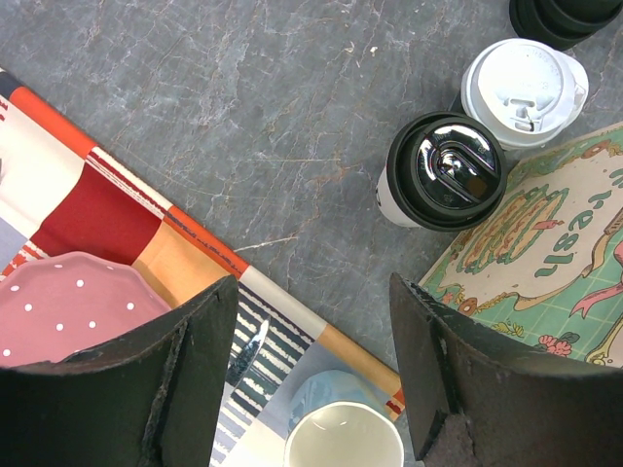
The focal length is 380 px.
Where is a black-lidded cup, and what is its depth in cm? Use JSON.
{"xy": [442, 182], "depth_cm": 26.3}
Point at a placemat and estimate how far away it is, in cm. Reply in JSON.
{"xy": [70, 198], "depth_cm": 36.5}
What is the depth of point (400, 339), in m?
0.129
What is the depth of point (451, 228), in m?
0.273
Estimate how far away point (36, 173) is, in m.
0.365
